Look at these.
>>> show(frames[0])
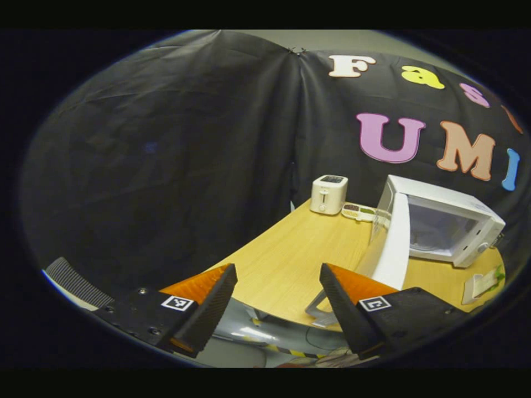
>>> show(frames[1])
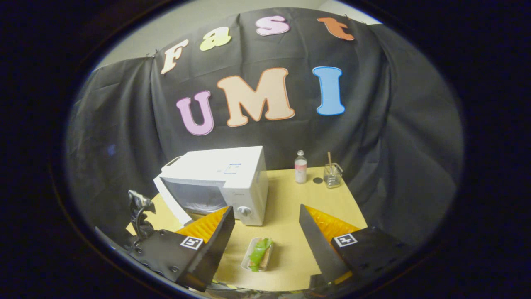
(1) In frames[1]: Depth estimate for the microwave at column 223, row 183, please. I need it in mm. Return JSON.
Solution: {"estimate_mm": 376}
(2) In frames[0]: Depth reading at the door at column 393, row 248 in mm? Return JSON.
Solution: {"estimate_mm": 169}
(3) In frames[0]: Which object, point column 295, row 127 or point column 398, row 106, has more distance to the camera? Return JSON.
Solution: {"estimate": "point column 295, row 127"}
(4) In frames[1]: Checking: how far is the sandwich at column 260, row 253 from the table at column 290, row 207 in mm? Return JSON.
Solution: {"estimate_mm": 310}
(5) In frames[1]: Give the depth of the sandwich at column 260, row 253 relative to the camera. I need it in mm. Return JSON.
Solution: {"estimate_mm": 234}
